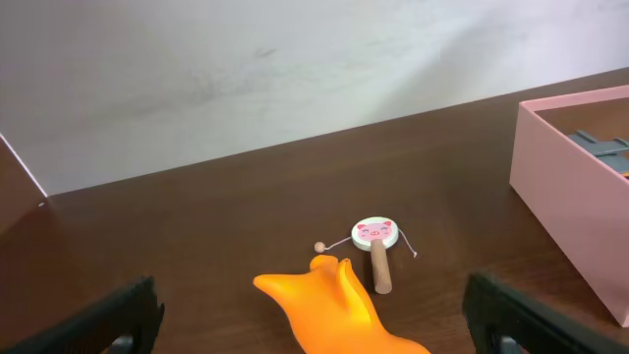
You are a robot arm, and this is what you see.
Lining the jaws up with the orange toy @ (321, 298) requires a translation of 0.00 m to the right and 0.10 m down.
